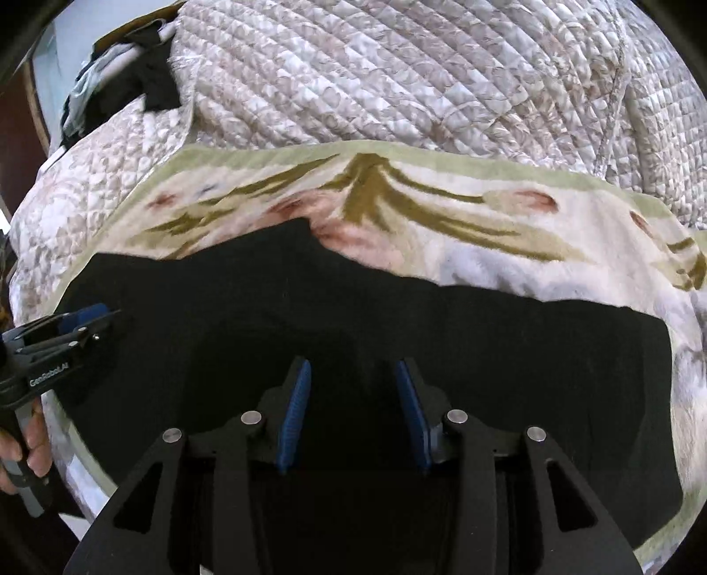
In the real scene, the point at (477, 138) and the point at (134, 424) are separated by 51 cm, point to point.
The nearer to the camera, of the point at (477, 138) and the point at (195, 442), is the point at (195, 442).
In camera coordinates, the point at (450, 225) has a depth of 23 cm.
distance from the point at (435, 175) to the point at (195, 442) is roughly 33 cm
